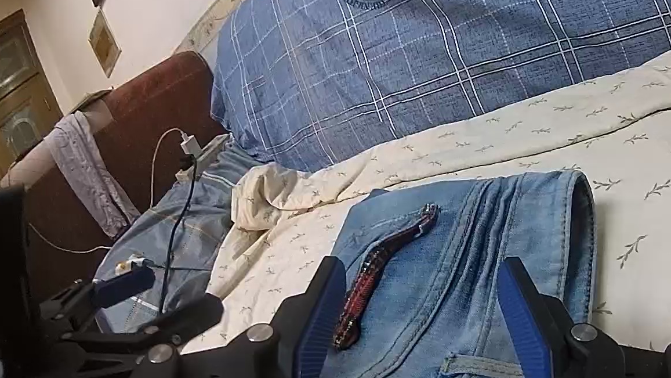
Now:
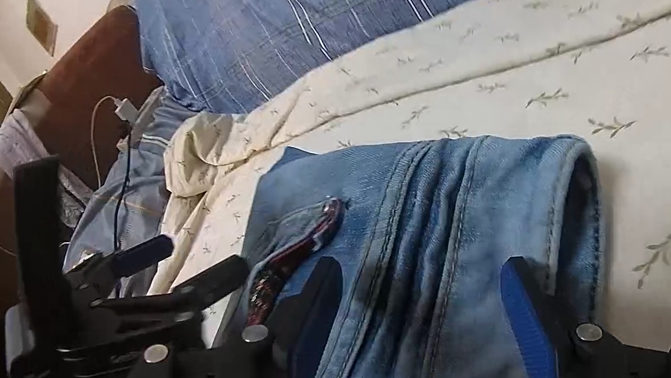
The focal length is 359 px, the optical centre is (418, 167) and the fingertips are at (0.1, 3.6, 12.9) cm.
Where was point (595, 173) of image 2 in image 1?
[591, 196]
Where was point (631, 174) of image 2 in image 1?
[616, 208]
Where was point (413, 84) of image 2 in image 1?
[470, 160]
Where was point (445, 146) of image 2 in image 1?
[502, 179]
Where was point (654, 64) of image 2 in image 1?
[638, 145]
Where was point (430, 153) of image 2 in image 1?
[494, 182]
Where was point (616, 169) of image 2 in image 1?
[607, 206]
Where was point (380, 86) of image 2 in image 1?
[442, 160]
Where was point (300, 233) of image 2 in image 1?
[404, 226]
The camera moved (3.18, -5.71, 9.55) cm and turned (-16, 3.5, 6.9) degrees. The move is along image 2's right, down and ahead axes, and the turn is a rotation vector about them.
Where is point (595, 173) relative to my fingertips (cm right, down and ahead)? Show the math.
Match in image 1: (591, 196)
Lens distortion: noticeable, but triangulation still works here
With the camera's turn undone = (591, 196) rotated by (16, -3.5, -6.9) degrees = (565, 76)
Disparity in y = 76 - 173 = -97 px
Pixels from centre = 76 - 167 = -91 px
Depth = (focal length * move down - pixels from centre * move ahead) / disparity = (359 * (-5.71) - (-91) * 9.55) / (-97) = (-2049.89 - (-869.05)) / (-97) = -1180.84 / (-97) = 12.2 cm
Right of the camera: about 6.6 cm
Down from the camera: about 0.2 cm
Offset = (right, down, depth) - fingertips = (6.6, 0.2, 12.2) - (0.1, 3.6, 12.9) = (6.5, -3.4, -0.7) cm
If I closed now, would that point be between the fingertips? no
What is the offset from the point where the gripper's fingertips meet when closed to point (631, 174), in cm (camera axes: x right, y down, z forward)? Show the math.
Match in image 1: (616, 208)
Lens distortion: noticeable, but triangulation still works here
With the camera's turn undone = (616, 208) rotated by (16, -3.5, -6.9) degrees = (589, 85)
Disparity in y = 85 - 174 = -89 px
Pixels from centre = 85 - 167 = -82 px
Depth = (focal length * move down - pixels from centre * move ahead) / disparity = (359 * (-5.71) - (-82) * 9.55) / (-89) = (-2049.89 - (-783.1)) / (-89) = -1266.79 / (-89) = 14.2 cm
Right of the camera: about 9.6 cm
Down from the camera: about 0.3 cm
Offset = (right, down, depth) - fingertips = (9.6, 0.3, 14.2) - (0.1, 3.6, 12.9) = (9.5, -3.3, 1.3) cm
If I closed now, would that point be between the fingertips? no
